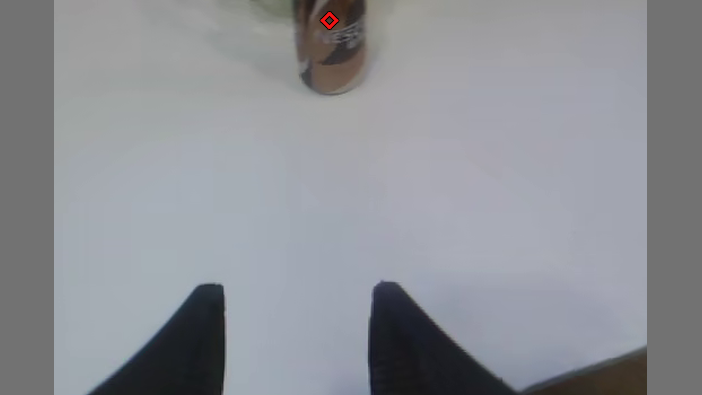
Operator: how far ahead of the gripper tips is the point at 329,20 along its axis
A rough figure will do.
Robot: 322 mm
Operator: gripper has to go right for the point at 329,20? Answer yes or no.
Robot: Yes
